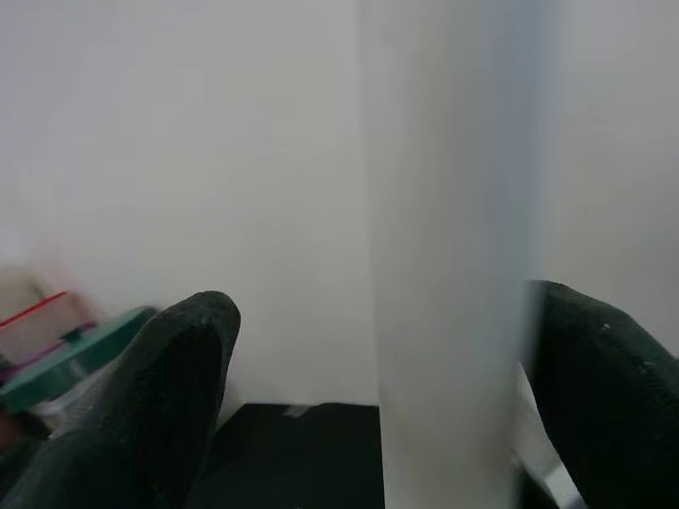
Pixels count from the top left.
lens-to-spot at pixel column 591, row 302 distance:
80mm
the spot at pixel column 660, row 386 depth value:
61mm
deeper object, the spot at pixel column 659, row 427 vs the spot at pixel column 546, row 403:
the spot at pixel column 546, row 403
